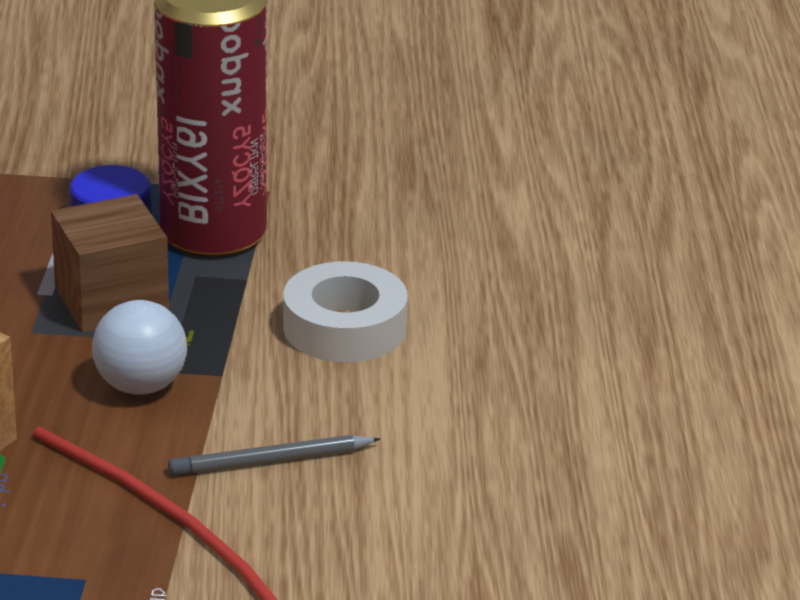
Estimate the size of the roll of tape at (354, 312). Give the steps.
True size ~ 5.8 cm
Edges: (283, 312), (406, 312)
Apparent size = 406 - 283 = 123 px
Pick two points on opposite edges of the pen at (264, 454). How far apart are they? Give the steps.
True size ~ 9.5 cm
Edges: (168, 468), (379, 439)
Apparent size = sqrt((379 - 168)**2 + (468 - 439)**2) = 213 px
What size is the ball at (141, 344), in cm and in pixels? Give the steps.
True size ~ 4.2 cm
Edges: (106, 380), (172, 314)
Apparent size = sqrt((172 - 106)**2 + (380 - 314)**2) = 93 px
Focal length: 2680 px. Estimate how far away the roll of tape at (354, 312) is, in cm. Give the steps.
Depth = focal length * true size / apparent size = 2680 * 5.8 / 123 = 126.4 cm
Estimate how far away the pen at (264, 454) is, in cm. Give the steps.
Depth = focal length * true size / apparent size = 2680 * 9.5 / 213 = 119.5 cm
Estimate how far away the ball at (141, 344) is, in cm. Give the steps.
Depth = focal length * true size / apparent size = 2680 * 4.2 / 93 = 121.0 cm
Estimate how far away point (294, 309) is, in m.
1.253
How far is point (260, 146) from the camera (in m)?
1.305
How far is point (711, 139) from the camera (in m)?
1.441
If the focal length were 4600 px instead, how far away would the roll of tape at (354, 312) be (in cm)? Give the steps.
Depth = focal length * true size / apparent size = 4600 * 5.8 / 123 = 216.9 cm
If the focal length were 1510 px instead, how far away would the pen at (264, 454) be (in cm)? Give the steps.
Depth = focal length * true size / apparent size = 1510 * 9.5 / 213 = 67.3 cm
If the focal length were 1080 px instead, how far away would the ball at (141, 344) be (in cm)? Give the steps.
Depth = focal length * true size / apparent size = 1080 * 4.2 / 93 = 48.8 cm
